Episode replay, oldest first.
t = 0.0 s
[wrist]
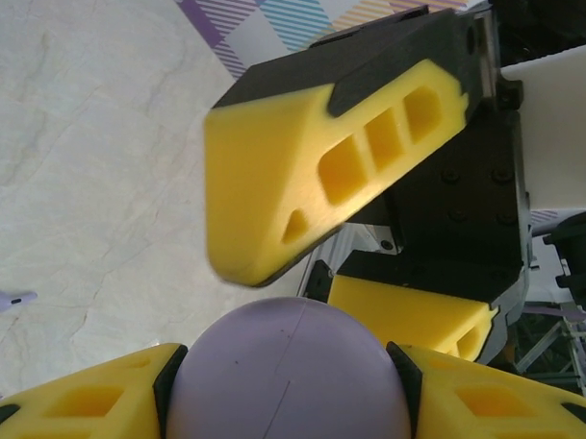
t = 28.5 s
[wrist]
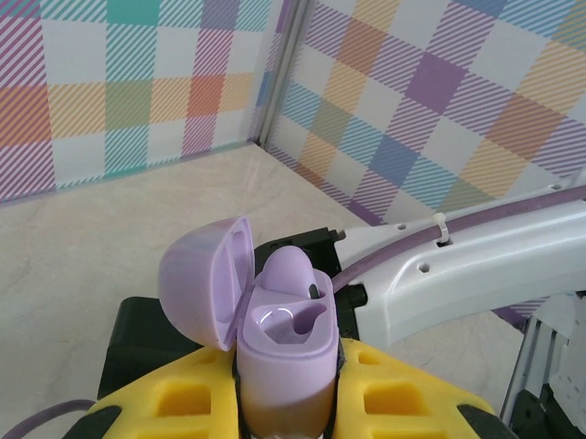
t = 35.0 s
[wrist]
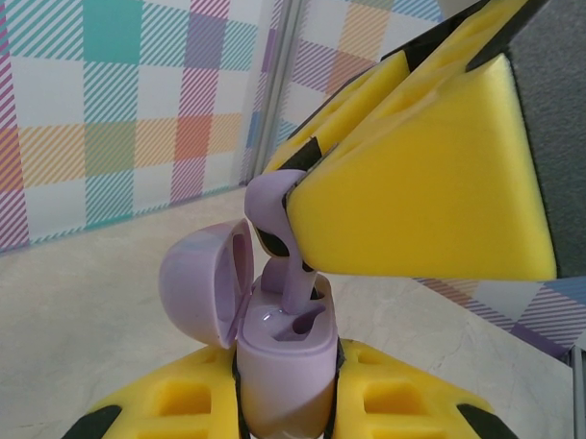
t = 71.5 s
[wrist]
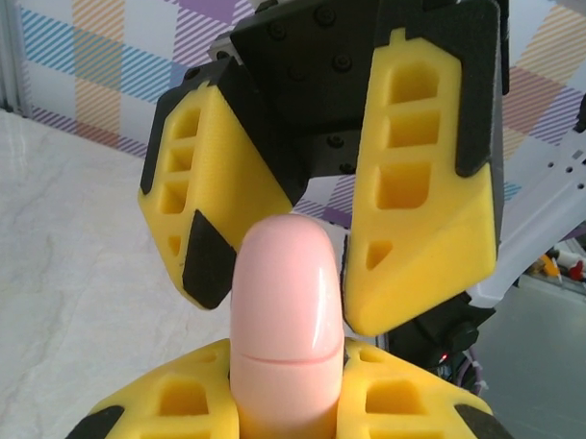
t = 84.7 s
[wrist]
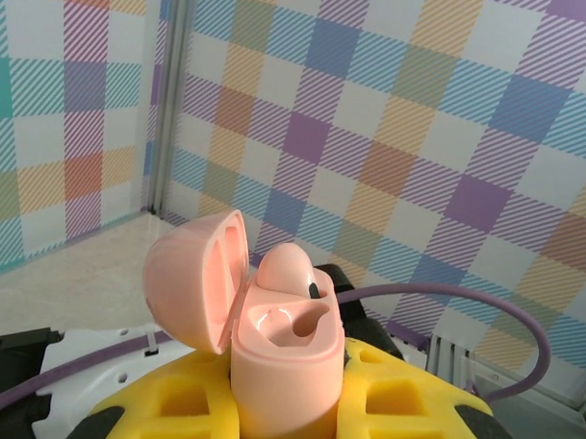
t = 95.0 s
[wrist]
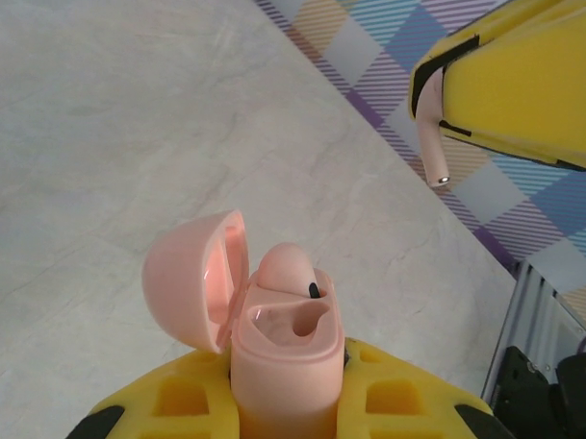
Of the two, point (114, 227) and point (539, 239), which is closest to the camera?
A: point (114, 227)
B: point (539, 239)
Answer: A: point (114, 227)
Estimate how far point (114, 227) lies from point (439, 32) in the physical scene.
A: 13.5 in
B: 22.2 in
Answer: B: 22.2 in
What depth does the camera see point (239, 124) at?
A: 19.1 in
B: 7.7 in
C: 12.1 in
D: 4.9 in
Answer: A: 19.1 in
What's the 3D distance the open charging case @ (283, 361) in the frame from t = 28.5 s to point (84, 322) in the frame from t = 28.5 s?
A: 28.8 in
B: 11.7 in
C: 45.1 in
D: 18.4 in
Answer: D: 18.4 in
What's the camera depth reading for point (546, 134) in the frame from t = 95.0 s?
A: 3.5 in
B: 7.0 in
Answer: A: 3.5 in
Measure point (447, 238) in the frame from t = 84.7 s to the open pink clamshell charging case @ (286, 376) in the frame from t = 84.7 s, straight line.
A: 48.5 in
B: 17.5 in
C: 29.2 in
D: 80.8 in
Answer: C: 29.2 in
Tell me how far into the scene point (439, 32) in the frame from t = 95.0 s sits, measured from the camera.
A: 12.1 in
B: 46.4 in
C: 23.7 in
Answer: C: 23.7 in
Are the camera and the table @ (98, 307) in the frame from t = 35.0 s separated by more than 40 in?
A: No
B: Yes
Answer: A: No
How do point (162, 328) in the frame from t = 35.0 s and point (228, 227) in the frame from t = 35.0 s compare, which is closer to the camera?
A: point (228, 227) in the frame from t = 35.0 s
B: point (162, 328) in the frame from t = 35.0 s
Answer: A: point (228, 227) in the frame from t = 35.0 s
